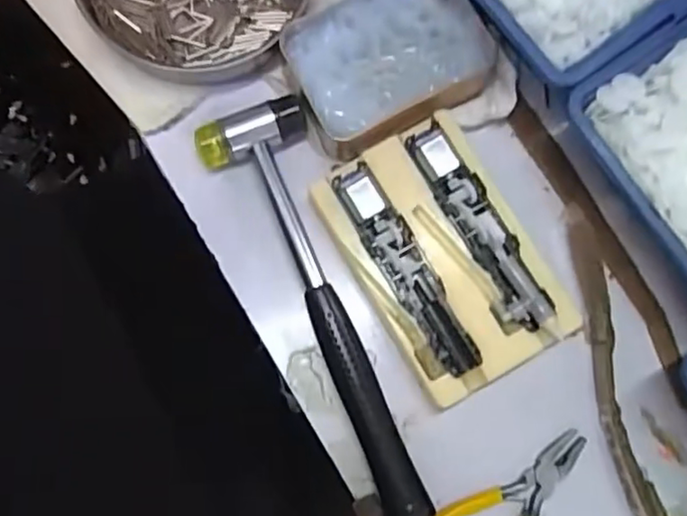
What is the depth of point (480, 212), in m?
0.320
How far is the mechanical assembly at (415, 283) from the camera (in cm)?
32.2
